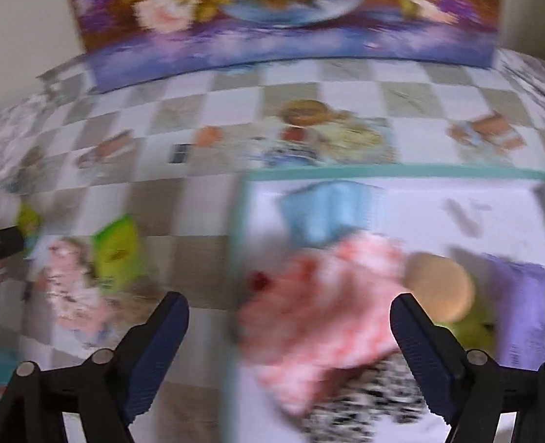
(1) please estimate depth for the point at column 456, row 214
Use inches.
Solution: 8.5 in
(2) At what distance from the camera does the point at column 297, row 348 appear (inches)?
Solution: 5.4 in
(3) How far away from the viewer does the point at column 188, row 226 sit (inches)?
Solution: 10.0 in
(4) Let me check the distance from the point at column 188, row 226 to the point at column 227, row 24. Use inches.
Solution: 9.9 in
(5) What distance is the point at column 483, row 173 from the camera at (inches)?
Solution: 8.2 in
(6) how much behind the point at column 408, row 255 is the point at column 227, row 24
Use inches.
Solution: 3.9 in
